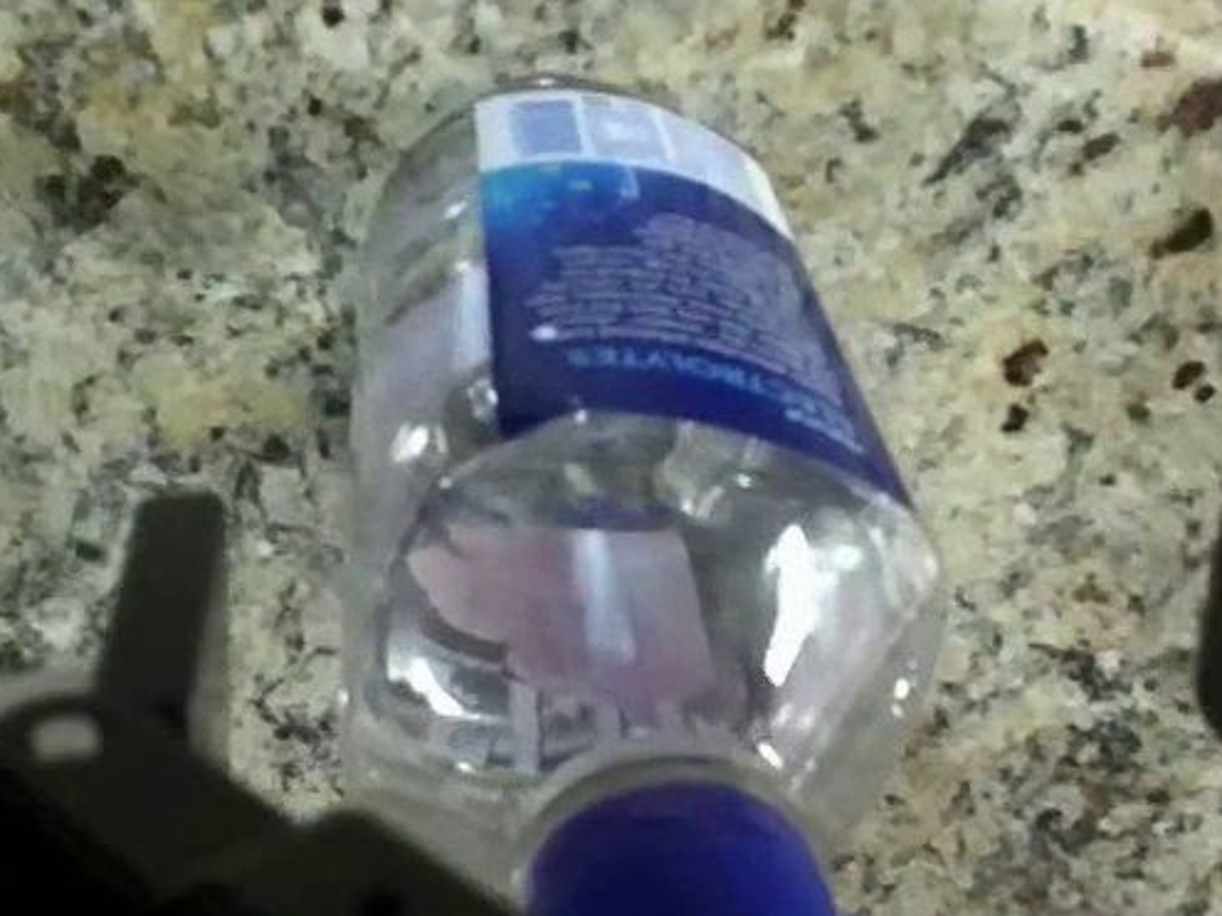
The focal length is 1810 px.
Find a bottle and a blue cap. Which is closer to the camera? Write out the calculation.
Bottle: at (638, 546), depth ≈ 19.0 cm
Blue cap: at (670, 867), depth ≈ 16.5 cm
Comparison: 16.5 < 19.0
Closer: blue cap
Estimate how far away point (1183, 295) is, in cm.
32.3
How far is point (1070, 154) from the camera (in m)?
0.311
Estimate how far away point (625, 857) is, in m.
0.167
